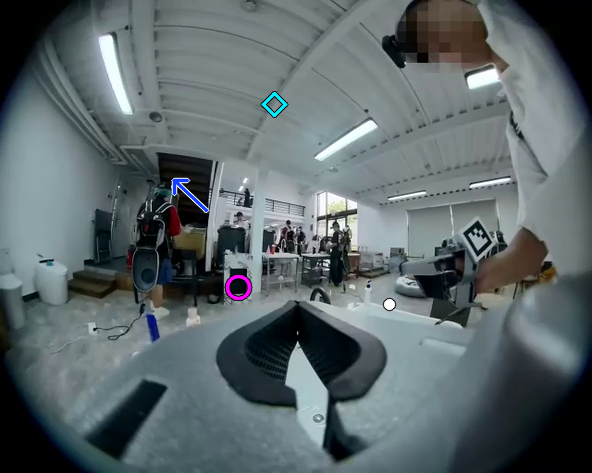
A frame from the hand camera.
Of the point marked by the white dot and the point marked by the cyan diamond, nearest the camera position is the point marked by the cyan diamond.
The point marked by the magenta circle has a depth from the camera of 2.10 meters.
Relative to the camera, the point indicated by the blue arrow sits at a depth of 2.69 meters.
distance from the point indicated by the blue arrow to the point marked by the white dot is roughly 5.56 meters
